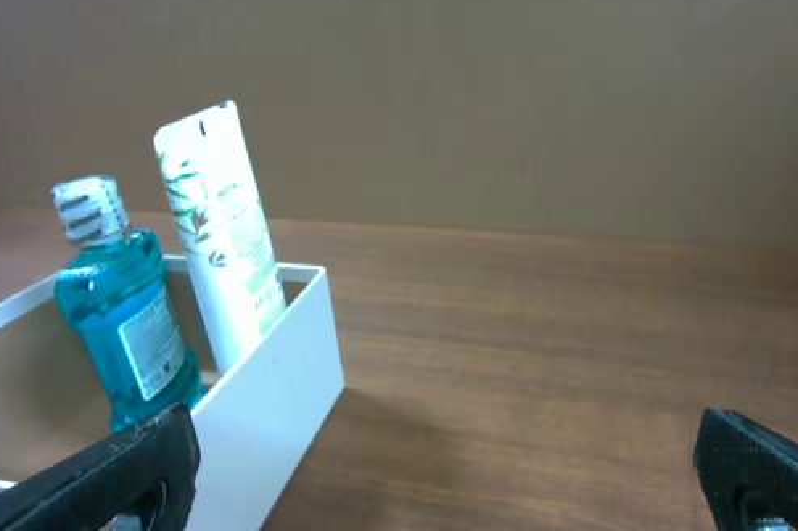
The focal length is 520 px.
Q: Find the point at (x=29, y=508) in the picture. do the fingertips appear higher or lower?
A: The fingertips are higher in the picture.
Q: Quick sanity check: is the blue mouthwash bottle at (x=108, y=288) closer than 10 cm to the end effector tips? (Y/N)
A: N
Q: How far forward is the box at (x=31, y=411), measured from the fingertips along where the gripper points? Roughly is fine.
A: The box at (x=31, y=411) is 19 cm ahead.
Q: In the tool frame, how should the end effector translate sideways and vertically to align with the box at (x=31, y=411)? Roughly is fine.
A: The gripper should go 28 cm left and 17 cm down.
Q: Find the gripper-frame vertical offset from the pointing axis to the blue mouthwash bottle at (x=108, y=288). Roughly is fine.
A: Move the gripper 7 cm down.
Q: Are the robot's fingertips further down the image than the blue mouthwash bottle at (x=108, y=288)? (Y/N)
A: Y.
